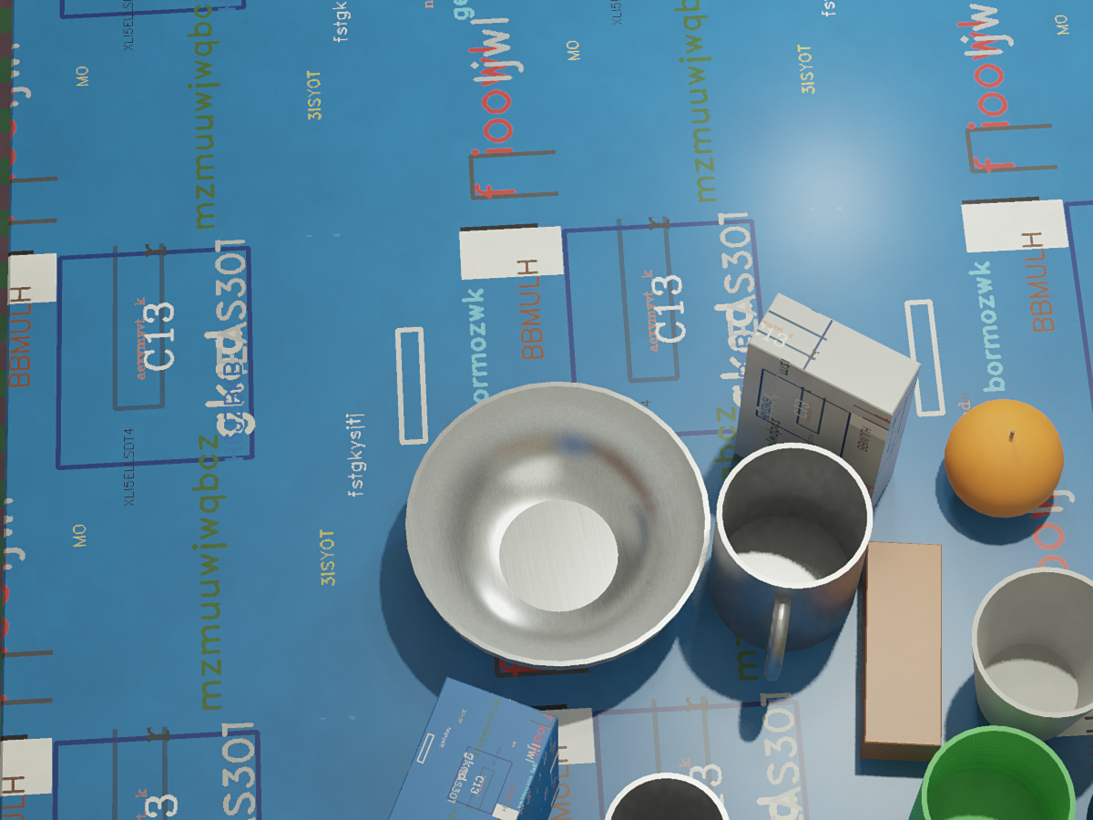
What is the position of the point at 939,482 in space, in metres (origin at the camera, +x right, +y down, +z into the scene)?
(0.246, 0.045, 1.896)

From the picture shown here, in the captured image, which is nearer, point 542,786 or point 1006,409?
point 542,786

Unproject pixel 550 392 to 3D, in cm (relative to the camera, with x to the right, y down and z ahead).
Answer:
(0.3, -1.1, 186.2)

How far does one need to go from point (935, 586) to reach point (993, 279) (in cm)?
23.0

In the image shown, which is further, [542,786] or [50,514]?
[50,514]

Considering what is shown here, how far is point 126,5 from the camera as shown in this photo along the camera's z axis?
203.7 cm

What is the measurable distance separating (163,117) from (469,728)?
0.53m

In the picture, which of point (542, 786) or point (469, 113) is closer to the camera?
point (542, 786)

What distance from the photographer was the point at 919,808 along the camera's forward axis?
1.74 meters

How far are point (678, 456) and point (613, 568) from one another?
0.269 ft

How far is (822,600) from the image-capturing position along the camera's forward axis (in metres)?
1.78

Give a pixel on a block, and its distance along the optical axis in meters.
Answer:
(901, 651), 1.817 meters

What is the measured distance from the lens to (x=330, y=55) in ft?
6.63

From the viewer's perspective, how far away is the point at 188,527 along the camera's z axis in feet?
6.20

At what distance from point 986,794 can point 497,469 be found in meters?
0.36

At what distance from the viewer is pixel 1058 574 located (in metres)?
1.77

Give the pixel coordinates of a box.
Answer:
(825, 392)

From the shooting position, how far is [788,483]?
6.019ft

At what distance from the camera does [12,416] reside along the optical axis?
1919 mm
